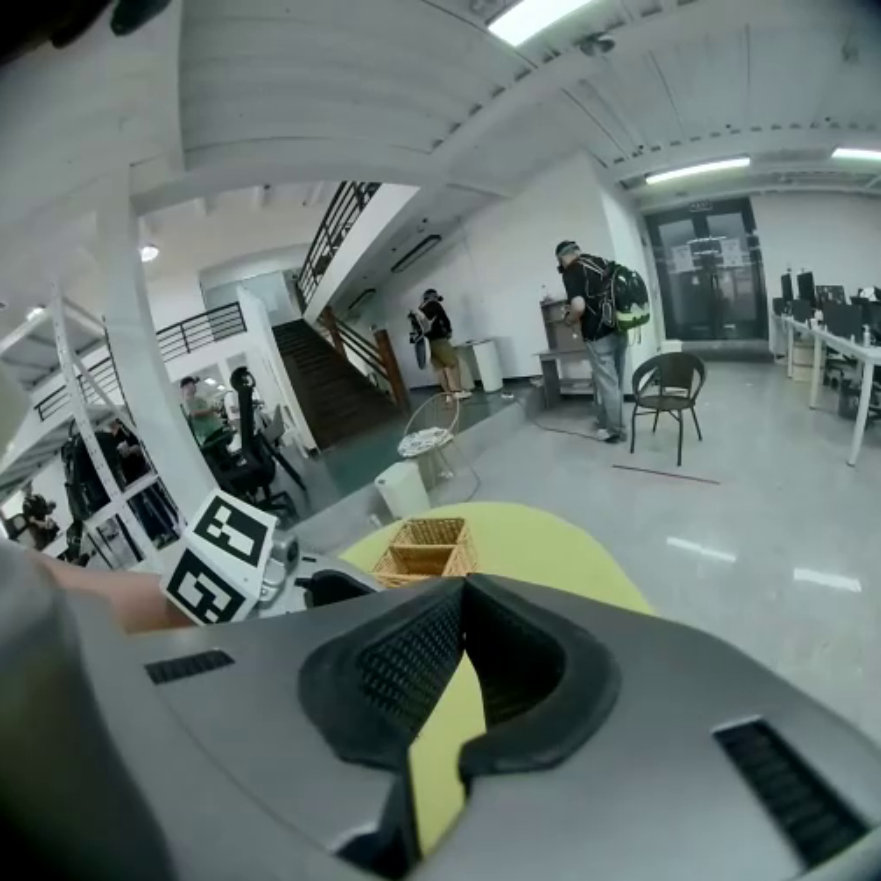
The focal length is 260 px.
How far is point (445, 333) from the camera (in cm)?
324.9
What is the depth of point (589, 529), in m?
1.347
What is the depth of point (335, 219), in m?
3.435
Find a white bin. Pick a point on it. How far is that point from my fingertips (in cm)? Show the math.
Where the fingertips would meet: pixel (454, 566), depth: about 10.7 cm
White bin: pixel (400, 487), depth: about 165.3 cm
Forward = object depth - fingertip depth = 165.3 - 10.7 = 154.6 cm
Right of the fingertips: about -44.9 cm
Down from the fingertips: about 23.9 cm
Straight-line distance = sqrt(forward^2 + right^2 + down^2) = sqrt(154.6^2 + (-44.9)^2 + 23.9^2) = 162.8 cm
